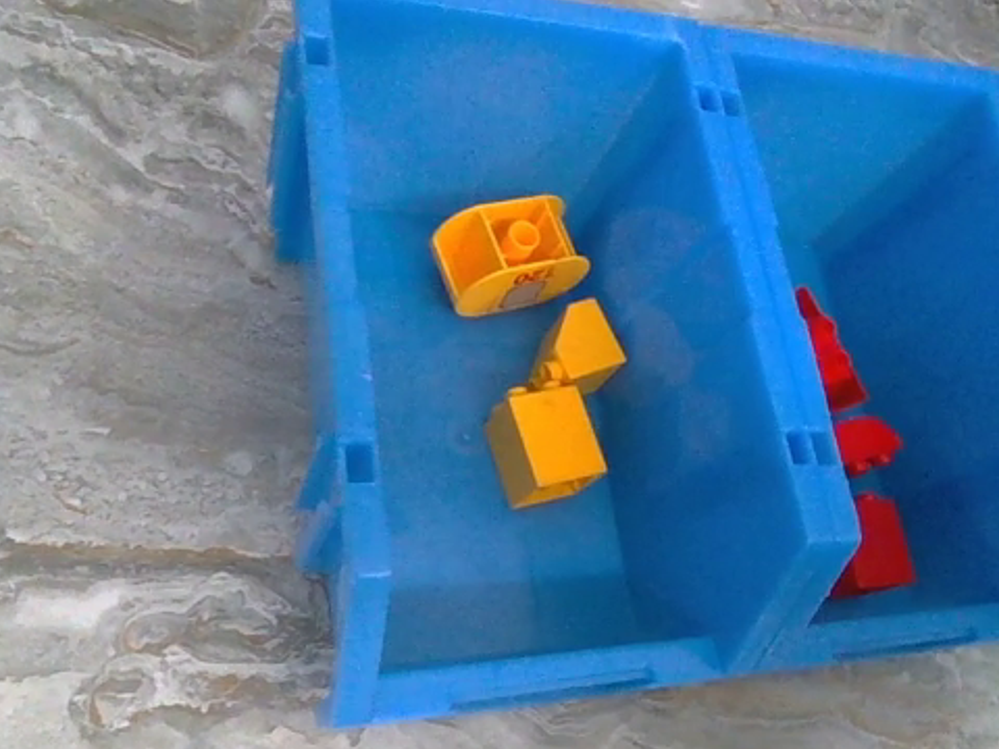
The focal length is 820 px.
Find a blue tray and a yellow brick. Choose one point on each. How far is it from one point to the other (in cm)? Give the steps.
Blue tray: pixel (729, 167), depth ≈ 29.0 cm
Yellow brick: pixel (540, 431), depth ≈ 32.4 cm
Offset across the image ≈ 11.2 cm
Depth offset = 32.4 − 29.0 = 3.4 cm
Distance = √(offset across the image² + depth offset²) = √(11.2² + 3.4²) = 11.7 cm
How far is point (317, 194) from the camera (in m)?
0.242
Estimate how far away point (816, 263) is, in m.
0.439
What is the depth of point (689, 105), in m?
0.299
